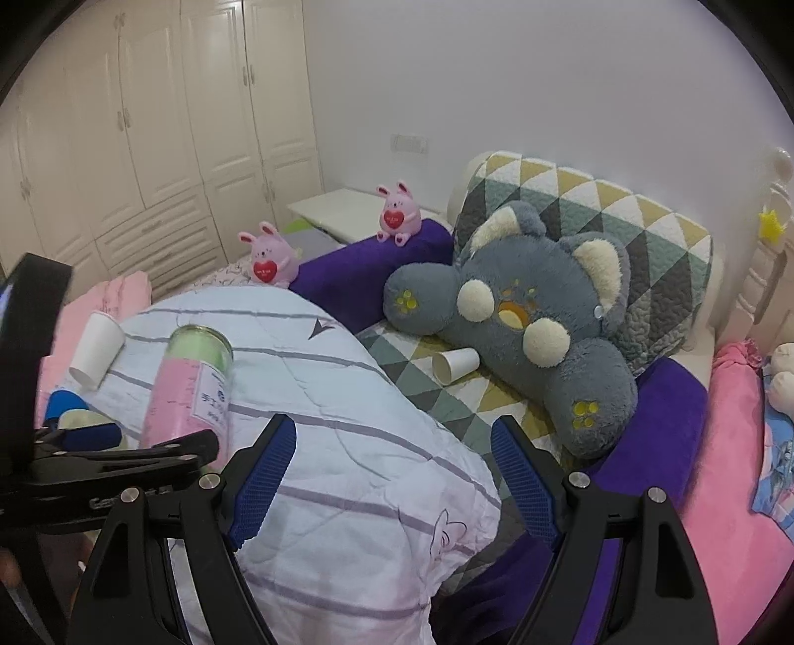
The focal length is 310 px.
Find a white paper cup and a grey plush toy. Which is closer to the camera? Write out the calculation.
White paper cup: at (450, 366), depth ≈ 62.7 cm
Grey plush toy: at (539, 305), depth ≈ 53.4 cm
Depths: 53.4 < 62.7
Closer: grey plush toy
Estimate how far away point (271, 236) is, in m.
0.59
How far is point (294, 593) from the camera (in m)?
0.13
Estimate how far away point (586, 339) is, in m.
0.49
